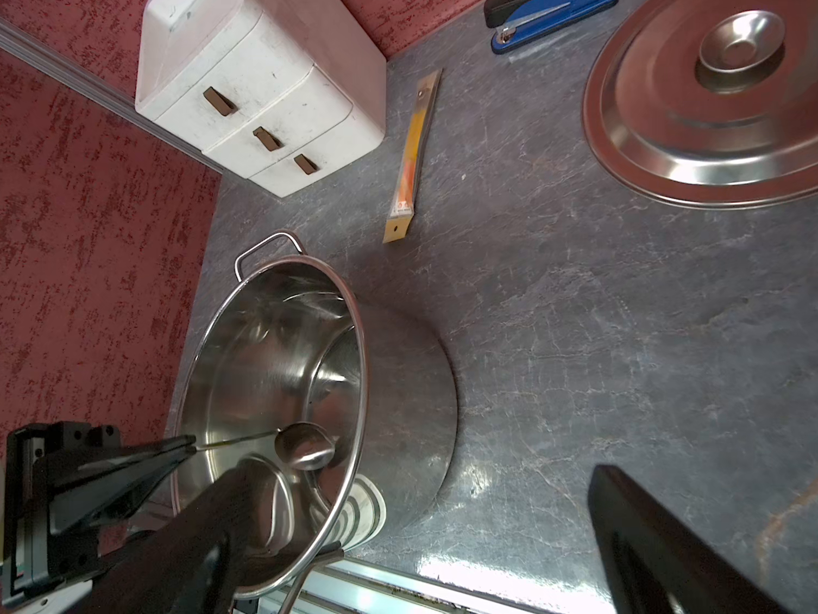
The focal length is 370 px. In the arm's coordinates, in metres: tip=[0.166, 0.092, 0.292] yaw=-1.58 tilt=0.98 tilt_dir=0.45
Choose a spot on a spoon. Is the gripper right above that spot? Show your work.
Spoon: at (304, 447)
Going straight down, the gripper lands at: (598, 456)
Gap right in the image ≈ -0.310 m
Gap up in the image ≈ 0.001 m
Image right, in the arm's axes = (cos(yaw), sin(yaw)) = (cos(-1.58), sin(-1.58)) = (-0.009, -1.000)
Image up, in the arm's axes = (-sin(yaw), cos(yaw)) = (1.000, -0.009)
Move = gap right × image right + gap up × image up = -0.310 × (-0.009, -1.000) + 0.001 × (1.000, -0.009) = (0.004, 0.310) m
Target = tip + move = (0.166, 0.092) + (0.004, 0.310) = (0.170, 0.402) m
Length of the move = √(0.004² + 0.310²) = 0.310 m
Lined up (within 0.02 m)? 0.310 ≥ 0.02, so no
